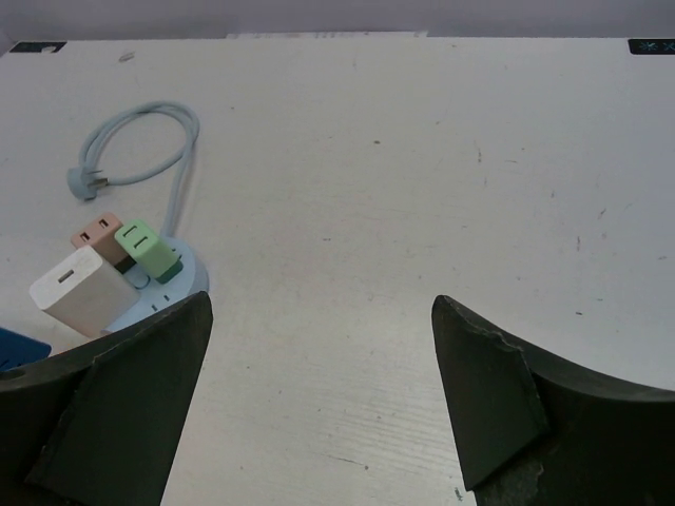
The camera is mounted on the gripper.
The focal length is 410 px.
Prompt: Suppose a robot drags the white charger a little to the right. Relative to the image, is that toward the centre or away from the centre?
Response: Toward the centre

Prompt: If this photo were rotated 90 degrees counterclockwise, would the green charger plug end up nearer the bottom or top?
Response: Bottom

